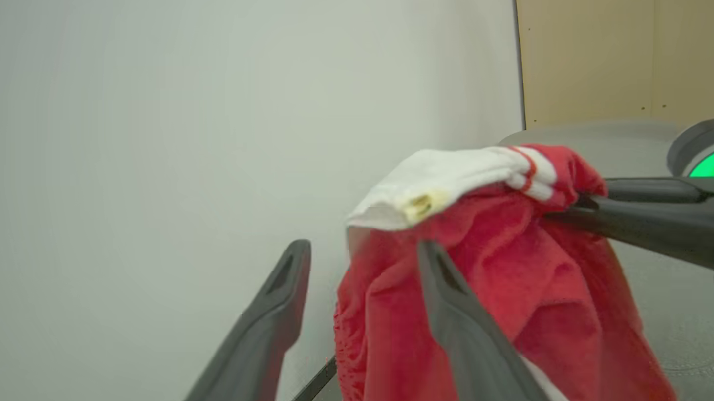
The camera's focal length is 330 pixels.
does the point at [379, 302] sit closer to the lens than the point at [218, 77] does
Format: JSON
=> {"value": true}
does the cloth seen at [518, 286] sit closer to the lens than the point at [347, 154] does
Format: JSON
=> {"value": true}
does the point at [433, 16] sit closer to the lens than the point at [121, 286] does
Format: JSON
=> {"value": false}
